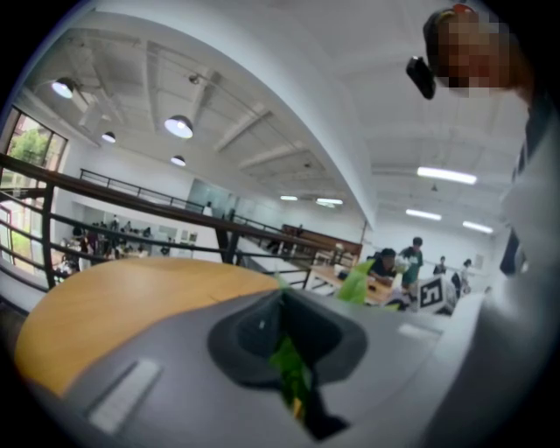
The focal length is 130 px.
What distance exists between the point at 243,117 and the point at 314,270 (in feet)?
13.89

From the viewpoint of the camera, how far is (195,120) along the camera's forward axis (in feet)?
10.50

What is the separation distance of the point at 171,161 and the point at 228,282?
6.43 metres

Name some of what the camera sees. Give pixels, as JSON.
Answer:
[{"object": "leaf", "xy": [288, 367]}]

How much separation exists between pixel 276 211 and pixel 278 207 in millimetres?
316

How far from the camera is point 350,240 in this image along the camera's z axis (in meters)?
5.52

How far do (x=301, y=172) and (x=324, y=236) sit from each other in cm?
318.6

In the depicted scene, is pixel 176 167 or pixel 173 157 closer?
pixel 173 157

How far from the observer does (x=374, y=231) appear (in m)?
5.11

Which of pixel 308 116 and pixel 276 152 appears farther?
pixel 276 152

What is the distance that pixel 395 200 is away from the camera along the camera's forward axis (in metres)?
4.27

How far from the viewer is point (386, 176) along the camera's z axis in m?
3.23

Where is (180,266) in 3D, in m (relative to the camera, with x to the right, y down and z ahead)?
(-0.499, 0.207, 0.543)

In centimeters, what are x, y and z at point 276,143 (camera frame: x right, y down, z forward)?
(-18.8, -270.9, 400.8)

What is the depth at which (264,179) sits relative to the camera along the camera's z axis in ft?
22.56

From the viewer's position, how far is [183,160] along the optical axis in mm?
3704

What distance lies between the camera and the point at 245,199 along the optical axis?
7219mm

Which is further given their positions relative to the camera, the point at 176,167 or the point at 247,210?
the point at 247,210
